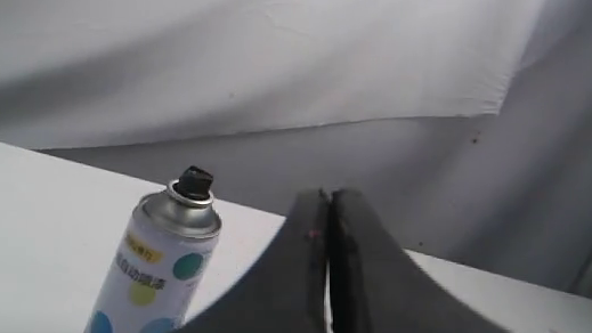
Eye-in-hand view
the black nozzle near (x=194, y=184) left/right from fingers ... Left: 87mm.
forward gap from the jaw tips along the gripper's pointing direction to the spray can near (x=173, y=227) ... 202mm.
the spray can near (x=173, y=227) L-R distance from jaws ... Left: 97mm.
the black nozzle near (x=194, y=184) offset from the gripper tips along pointing direction ... 224mm.
